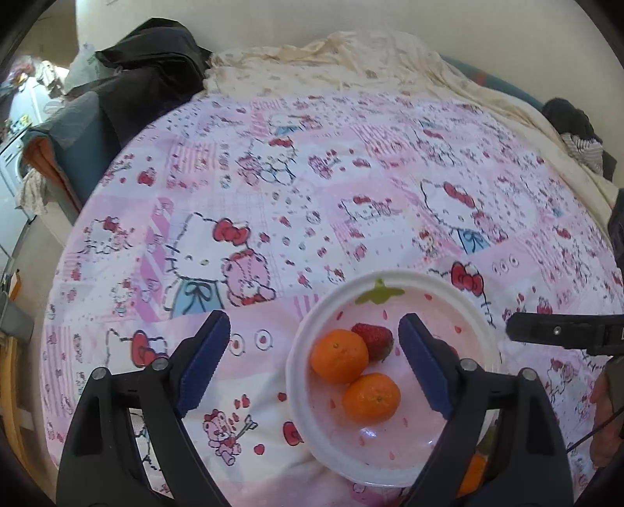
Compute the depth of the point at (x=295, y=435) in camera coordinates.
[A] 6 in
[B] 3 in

A

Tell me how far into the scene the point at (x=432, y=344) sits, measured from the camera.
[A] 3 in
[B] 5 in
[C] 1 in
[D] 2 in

A

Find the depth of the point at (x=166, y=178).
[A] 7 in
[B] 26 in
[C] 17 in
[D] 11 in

D

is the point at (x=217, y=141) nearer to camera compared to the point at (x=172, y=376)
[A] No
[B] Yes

A

